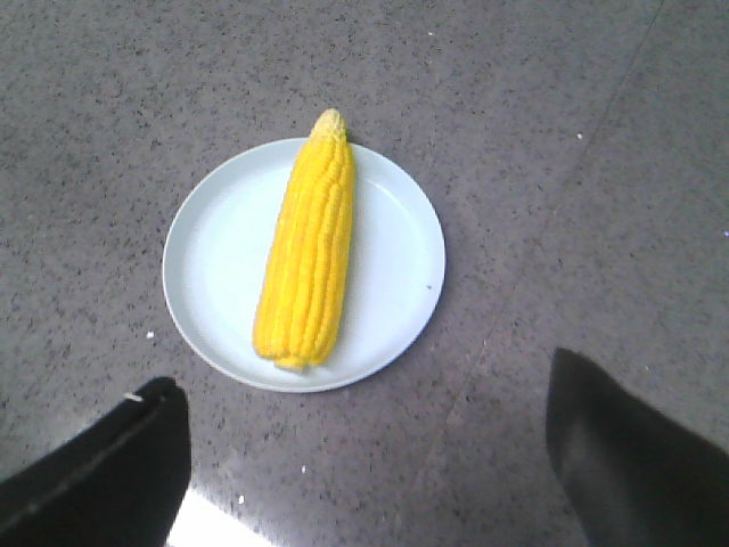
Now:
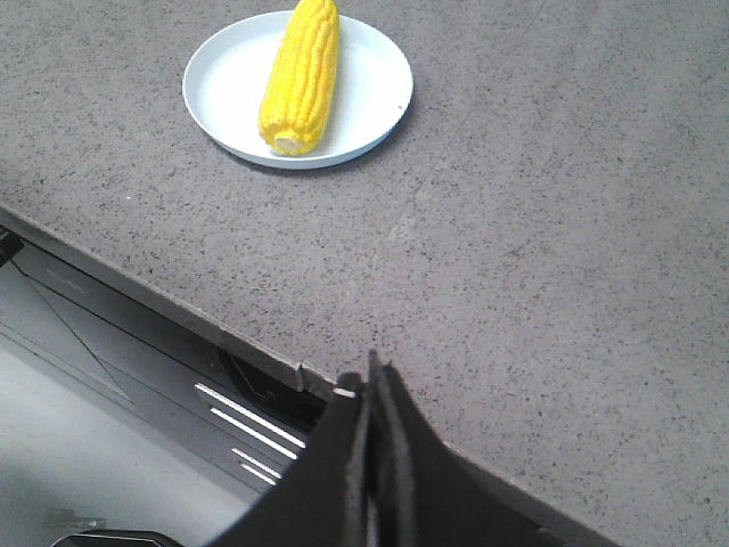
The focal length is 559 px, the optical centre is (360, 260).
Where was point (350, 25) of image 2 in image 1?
[367, 156]
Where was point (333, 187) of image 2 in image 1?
[347, 407]
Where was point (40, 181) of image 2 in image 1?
[1, 408]
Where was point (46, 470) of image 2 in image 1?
hidden
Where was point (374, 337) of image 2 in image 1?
out of view
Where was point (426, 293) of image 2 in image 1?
out of view
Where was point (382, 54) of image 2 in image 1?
[406, 198]
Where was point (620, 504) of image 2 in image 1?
out of view
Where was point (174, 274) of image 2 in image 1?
out of view
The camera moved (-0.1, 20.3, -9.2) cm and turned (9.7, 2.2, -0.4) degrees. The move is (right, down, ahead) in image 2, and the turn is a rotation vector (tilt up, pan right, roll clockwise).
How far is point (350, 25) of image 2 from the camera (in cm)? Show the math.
Match in image 1: (367, 156)
Lens distortion: small
Corrected for the turn = (367, 156) rotated by (-9.7, -2.2, 0.4) degrees = (346, 252)
Parallax in y = 252 - 25 = 227 px
Pixels from centre = 252 - 260 = -8 px
Depth = (focal length * move down - pixels from centre * move ahead) / parallax = (559 * 20.3 - (-8) * (-9.2)) / 227 = (11347.7 - 73.6) / 227 = 11274.1 / 227 = 49.7 cm
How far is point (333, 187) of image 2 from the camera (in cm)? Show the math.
Match in image 1: (347, 407)
Lens distortion: small
Corrected for the turn = (347, 407) rotated by (-9.7, -2.2, 0.4) degrees = (323, 514)
Parallax in y = 514 - 187 = 327 px
Pixels from centre = 514 - 260 = 254 px
Depth = (focal length * move down - pixels from centre * move ahead) / parallax = (559 * 20.3 - 254 * (-9.2)) / 327 = (11347.7 - (-2336.8)) / 327 = 13684.5 / 327 = 41.8 cm
